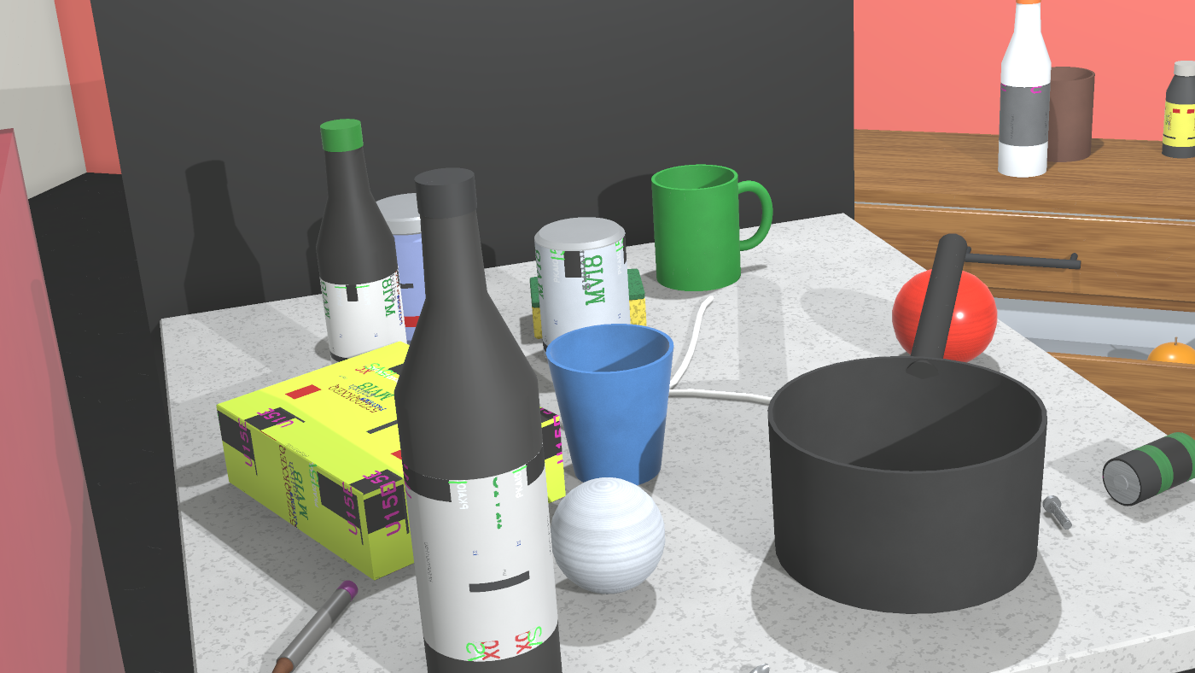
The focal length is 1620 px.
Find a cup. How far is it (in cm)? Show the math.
Pixel: (613, 402)
Edges: (557, 400), (667, 406)
Span in pixels = sqrt((667 - 557)^2 + (406 - 400)^2) = 110 px
Physical span ≈ 7.5 cm
Depth = focal length * physical span / span in pixels = 1620 * 7.5 / 110 = 110.5 cm
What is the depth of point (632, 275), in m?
1.432
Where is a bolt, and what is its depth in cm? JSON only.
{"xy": [1054, 508], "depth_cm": 105.7}
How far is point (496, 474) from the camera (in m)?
0.838
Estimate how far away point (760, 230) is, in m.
1.520
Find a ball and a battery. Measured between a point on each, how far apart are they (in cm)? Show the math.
Ball: pixel (607, 535), depth ≈ 96.9 cm
Battery: pixel (1150, 469), depth ≈ 105.7 cm
Offset in the image plane ≈ 35.5 cm
Depth offset = 105.7 - 96.9 = 8.8 cm
Total distance = sqrt(offset in the image plane^2 + depth offset^2) = sqrt(35.5^2 + 8.8^2) = 36.6 cm
